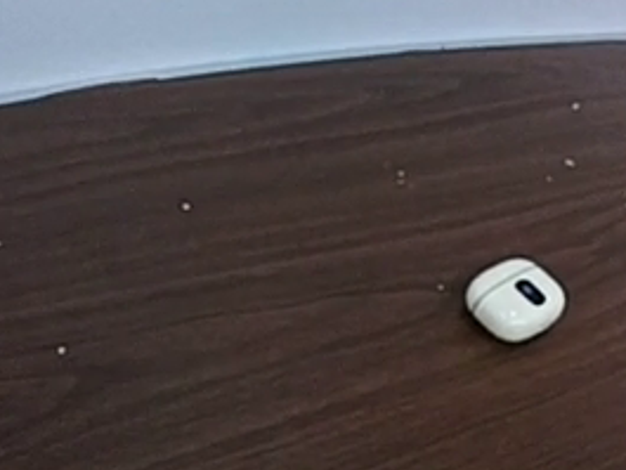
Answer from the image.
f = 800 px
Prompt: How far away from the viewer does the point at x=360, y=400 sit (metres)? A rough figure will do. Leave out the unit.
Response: 0.38

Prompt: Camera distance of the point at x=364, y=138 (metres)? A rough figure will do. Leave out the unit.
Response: 0.54

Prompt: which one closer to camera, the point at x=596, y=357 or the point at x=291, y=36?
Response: point at x=596, y=357

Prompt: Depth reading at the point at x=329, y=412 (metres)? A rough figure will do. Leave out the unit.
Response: 0.37

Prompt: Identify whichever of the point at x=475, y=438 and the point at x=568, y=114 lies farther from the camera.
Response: point at x=568, y=114

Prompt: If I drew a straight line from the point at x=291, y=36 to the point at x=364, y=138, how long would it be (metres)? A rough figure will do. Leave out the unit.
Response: 0.13

